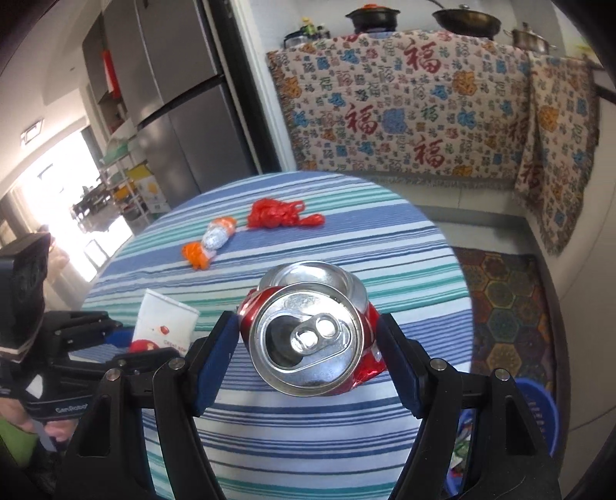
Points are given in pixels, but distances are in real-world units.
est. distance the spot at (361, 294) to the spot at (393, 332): 32 millimeters
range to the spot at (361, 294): 125 millimeters
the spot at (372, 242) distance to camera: 292 millimeters
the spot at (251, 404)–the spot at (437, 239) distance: 278 millimeters
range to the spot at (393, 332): 98 millimeters
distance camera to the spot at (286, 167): 928 millimeters
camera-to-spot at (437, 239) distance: 270 millimeters
